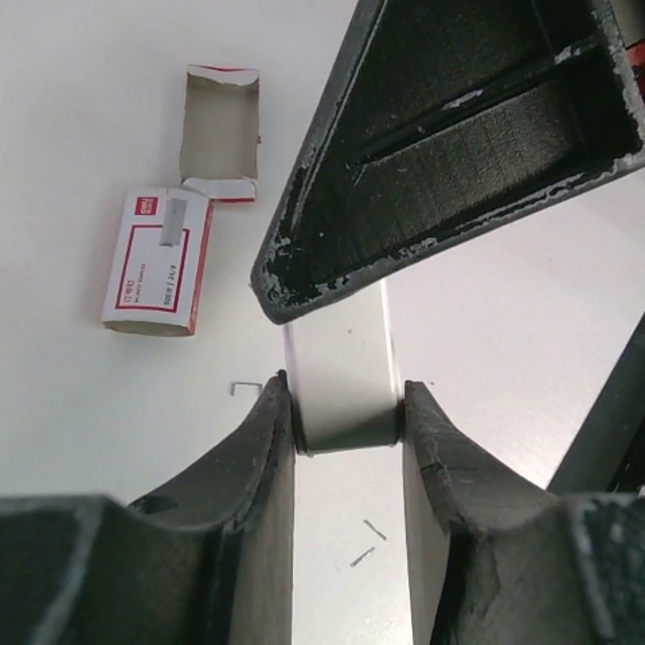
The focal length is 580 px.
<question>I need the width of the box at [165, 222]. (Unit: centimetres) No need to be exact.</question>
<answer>4 centimetres.</answer>
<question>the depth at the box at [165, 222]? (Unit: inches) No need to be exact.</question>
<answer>10 inches.</answer>
